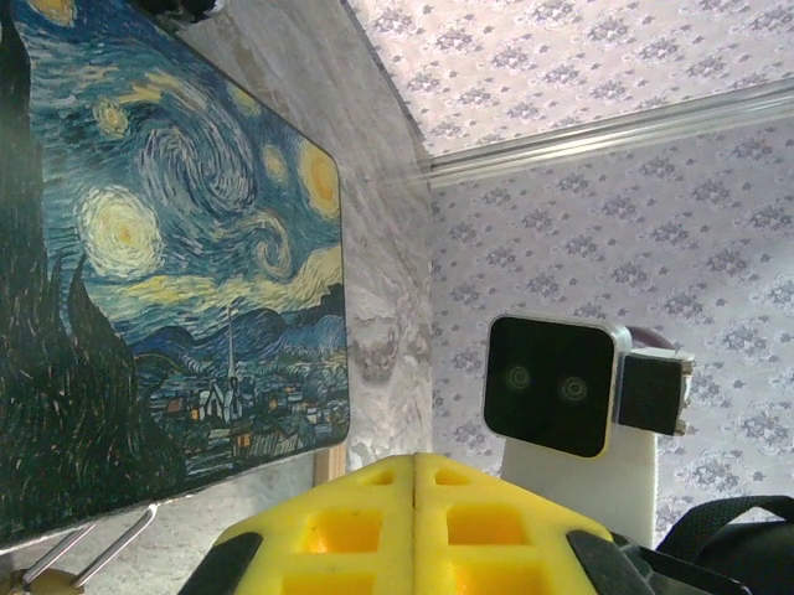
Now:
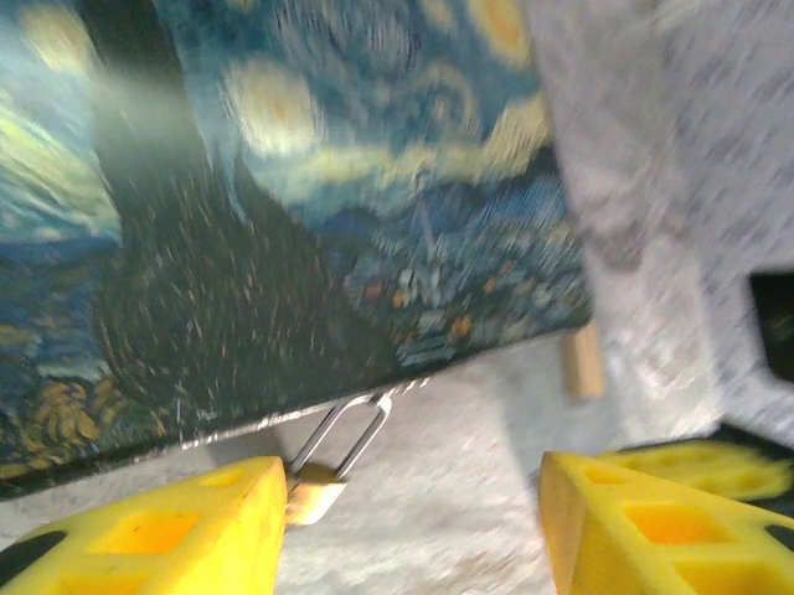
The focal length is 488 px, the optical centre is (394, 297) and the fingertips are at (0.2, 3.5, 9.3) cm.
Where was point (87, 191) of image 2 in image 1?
out of view
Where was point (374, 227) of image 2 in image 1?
[186, 346]
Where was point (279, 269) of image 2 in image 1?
[93, 382]
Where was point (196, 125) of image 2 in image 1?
[43, 239]
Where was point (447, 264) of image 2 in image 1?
[242, 383]
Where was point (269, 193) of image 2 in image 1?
[99, 309]
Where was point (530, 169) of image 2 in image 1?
[322, 303]
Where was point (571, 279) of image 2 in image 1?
[339, 399]
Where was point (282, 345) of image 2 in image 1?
[80, 456]
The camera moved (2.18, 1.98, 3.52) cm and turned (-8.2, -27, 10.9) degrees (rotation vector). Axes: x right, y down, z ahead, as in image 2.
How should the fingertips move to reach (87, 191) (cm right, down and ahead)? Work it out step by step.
Same point in image 1: out of view, so can't triangulate
Estimated depth ≈ 10.9 cm
Right of the camera = (x - centre x) · depth / focal length = (87 - 394) · 10.9 / 488 = -6.9 cm
Down from the camera = (y - centre y) · depth / focal length = (191 - 297) · 10.9 / 488 = -2.4 cm
From the fingertips = (right, down, depth) - fingertips = (-6.9, -2.4, 10.9) - (0.2, 3.5, 9.3) = (-7.1, -5.9, 1.6) cm
Would closing now pinch that exact spot? no
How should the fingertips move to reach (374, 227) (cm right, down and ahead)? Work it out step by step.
Same point in image 1: (186, 346)
Lens distortion: small
Without the rotation = (186, 346) rotated by (8.2, 27, -10.9) degrees = (432, 288)
Shift in y = 288 - 227 = 61 px
Pixels from centre = 288 - 297 = -9 px
Depth = (focal length · move down - pixels from centre · move ahead) / shift = (488 · 1.98 - (-9) · 3.52) / 61 = (966.24 - (-31.68)) / 61 = 997.92 / 61 = 16.4 cm
Right of the camera = (x - centre x) · depth / focal length = (374 - 394) · 16.4 / 488 = -0.7 cm
Down from the camera = (y - centre y) · depth / focal length = (227 - 297) · 16.4 / 488 = -2.4 cm
From the fingertips = (right, down, depth) - fingertips = (-0.7, -2.4, 16.4) - (0.2, 3.5, 9.3) = (-0.9, -5.9, 7.1) cm
Would closing now pinch that exact spot? no
